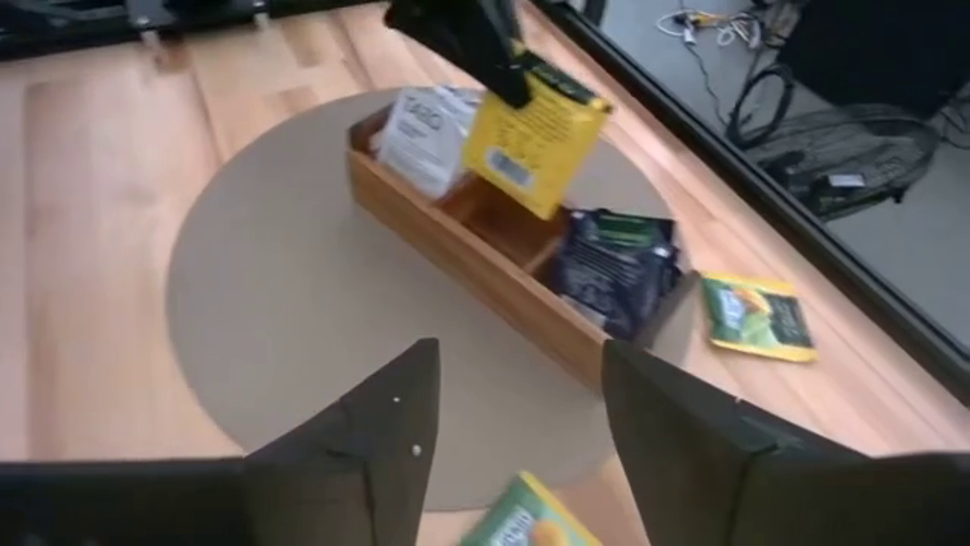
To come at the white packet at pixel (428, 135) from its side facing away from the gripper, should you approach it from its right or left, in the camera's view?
Left
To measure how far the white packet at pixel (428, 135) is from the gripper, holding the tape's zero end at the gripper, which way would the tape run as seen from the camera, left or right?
Left
